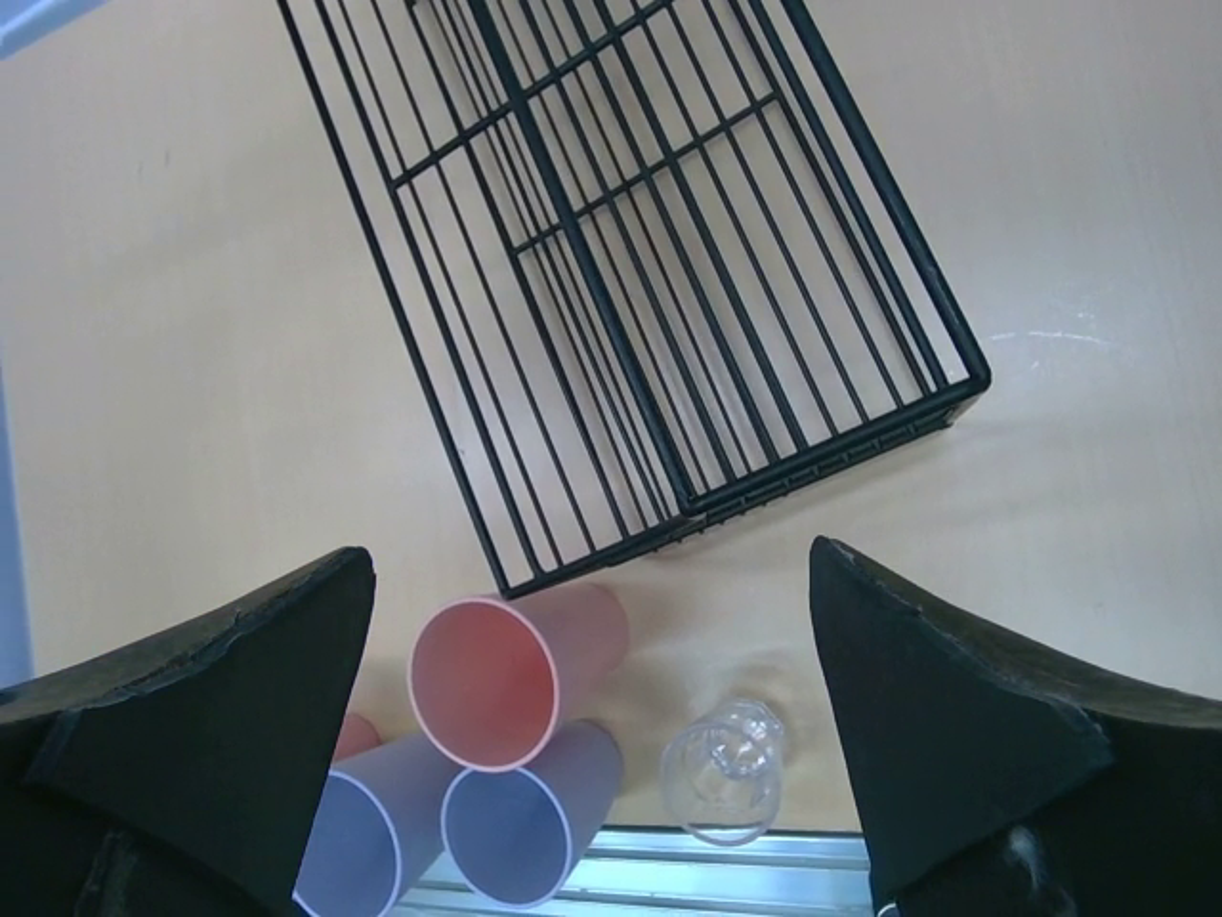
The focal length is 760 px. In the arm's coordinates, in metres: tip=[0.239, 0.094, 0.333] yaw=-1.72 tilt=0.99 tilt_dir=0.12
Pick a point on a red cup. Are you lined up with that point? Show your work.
Red cup: at (499, 679)
Where the gripper would land, going straight down: (815, 526)
Error right in the image ~ -0.169 m
Error up in the image ~ -0.084 m
Image right, in the arm's axes = (cos(yaw), sin(yaw)) = (cos(-1.72), sin(-1.72)) = (-0.149, -0.989)
Image up, in the arm's axes = (-sin(yaw), cos(yaw)) = (0.989, -0.149)
Move = error right * image right + error up * image up = -0.169 * (-0.149, -0.989) + (-0.084) * (0.989, -0.149) = (-0.058, 0.180) m
New position = tip + move = (0.239, 0.094) + (-0.058, 0.180) = (0.181, 0.274) m
Distance to move = sqrt((-0.058)**2 + 0.180**2) = 0.189 m
Lined up (within 0.02 m)? 0.189 >= 0.02, so no
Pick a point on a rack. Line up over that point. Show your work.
Rack: at (632, 268)
Where the gripper would land, going straight down: (815, 526)
Error right in the image ~ -0.104 m
Error up in the image ~ 0.162 m
Image right, in the arm's axes = (cos(yaw), sin(yaw)) = (cos(-1.72), sin(-1.72)) = (-0.149, -0.989)
Image up, in the arm's axes = (-sin(yaw), cos(yaw)) = (0.989, -0.149)
Move = error right * image right + error up * image up = -0.104 * (-0.149, -0.989) + 0.162 * (0.989, -0.149) = (0.176, 0.079) m
New position = tip + move = (0.239, 0.094) + (0.176, 0.079) = (0.415, 0.173) m
Distance to move = sqrt(0.176**2 + 0.079**2) = 0.193 m
Lined up before moving (within 0.02 m)? 0.193 >= 0.02, so no
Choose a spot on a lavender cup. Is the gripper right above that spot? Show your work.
Lavender cup: at (526, 812)
Where the gripper would land, going straight down: (815, 526)
Error right in the image ~ -0.166 m
Error up in the image ~ -0.168 m
Image right, in the arm's axes = (cos(yaw), sin(yaw)) = (cos(-1.72), sin(-1.72)) = (-0.149, -0.989)
Image up, in the arm's axes = (-sin(yaw), cos(yaw)) = (0.989, -0.149)
Move = error right * image right + error up * image up = -0.166 * (-0.149, -0.989) + (-0.168) * (0.989, -0.149) = (-0.141, 0.189) m
New position = tip + move = (0.239, 0.094) + (-0.141, 0.189) = (0.098, 0.283) m
Distance to move = sqrt((-0.141)**2 + 0.189**2) = 0.236 m
Lined up (within 0.02 m)? 0.236 >= 0.02, so no
